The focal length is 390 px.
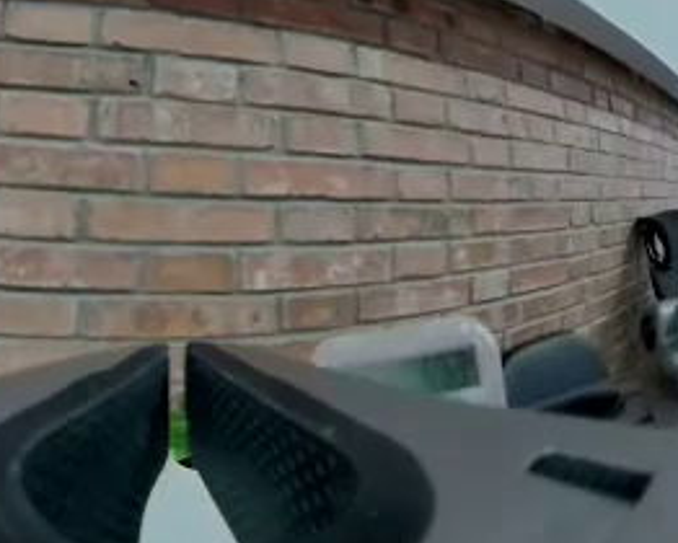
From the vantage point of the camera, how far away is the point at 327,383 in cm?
9.5

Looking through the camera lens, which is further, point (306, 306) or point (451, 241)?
point (451, 241)

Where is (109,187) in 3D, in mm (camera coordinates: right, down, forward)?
(-244, -84, 368)

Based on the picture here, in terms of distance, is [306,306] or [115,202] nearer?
[115,202]

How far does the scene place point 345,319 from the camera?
1.897ft

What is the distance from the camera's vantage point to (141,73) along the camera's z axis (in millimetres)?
363

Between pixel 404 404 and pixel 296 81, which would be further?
pixel 296 81

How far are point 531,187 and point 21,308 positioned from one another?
0.874 metres

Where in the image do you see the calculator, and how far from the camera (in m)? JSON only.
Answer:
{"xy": [415, 355], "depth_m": 0.201}

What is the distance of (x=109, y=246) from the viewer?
383 millimetres

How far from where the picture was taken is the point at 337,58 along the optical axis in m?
0.507

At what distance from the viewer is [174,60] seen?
1.251 feet

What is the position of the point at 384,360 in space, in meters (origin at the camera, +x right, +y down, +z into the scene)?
(0.022, 0.042, 0.202)

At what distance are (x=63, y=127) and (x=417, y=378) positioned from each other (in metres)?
0.402

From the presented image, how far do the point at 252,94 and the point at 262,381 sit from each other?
435 mm

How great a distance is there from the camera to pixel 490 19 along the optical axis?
2.266 ft

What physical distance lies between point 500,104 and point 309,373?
764 millimetres

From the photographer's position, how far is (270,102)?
1.509 feet
